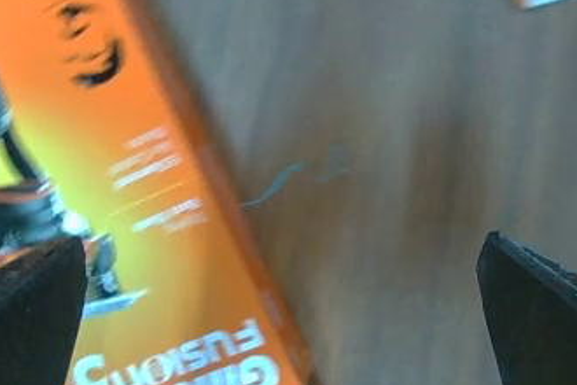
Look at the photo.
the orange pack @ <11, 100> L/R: Left
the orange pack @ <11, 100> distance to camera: 21.0 centimetres
